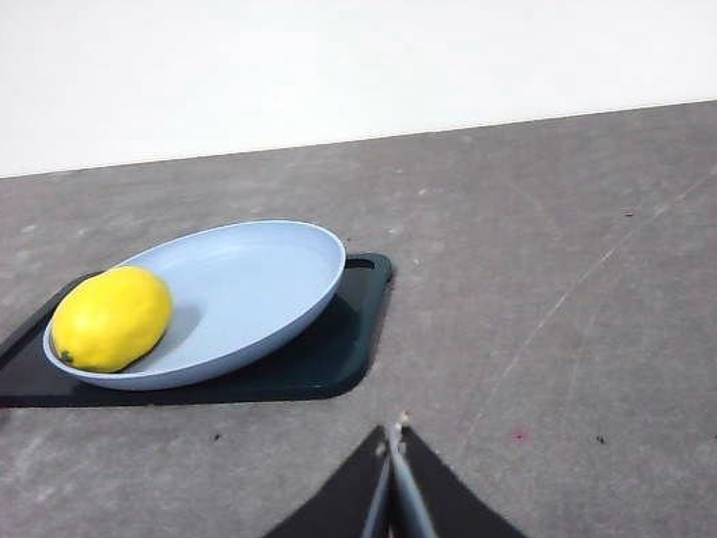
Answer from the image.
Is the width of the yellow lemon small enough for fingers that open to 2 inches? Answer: no
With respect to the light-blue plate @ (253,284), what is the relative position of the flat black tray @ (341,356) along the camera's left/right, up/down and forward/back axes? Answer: 2.8 inches to the right; 1.9 inches down; 3.0 inches back
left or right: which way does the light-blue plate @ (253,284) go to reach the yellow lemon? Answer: left
